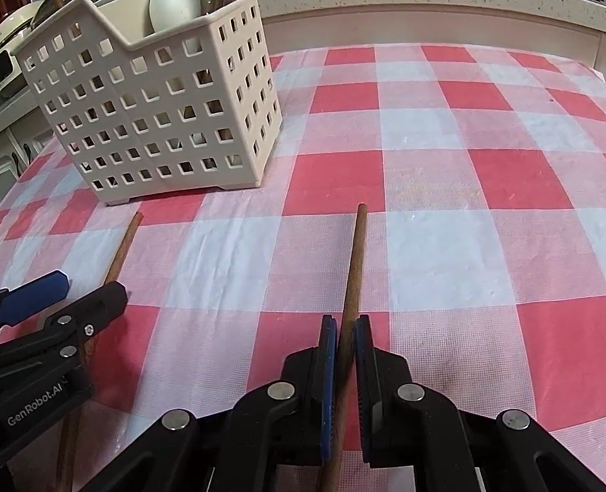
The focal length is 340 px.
- range to the spot at 323,2: 31.7cm
- range to the spot at 220,247: 17.9cm
- range to the spot at 106,443: 11.7cm
- range to the spot at 258,80: 19.0cm
- range to the spot at 463,394: 10.6cm
- range to the spot at 365,54: 33.7cm
- camera depth of the spot at 315,159: 21.4cm
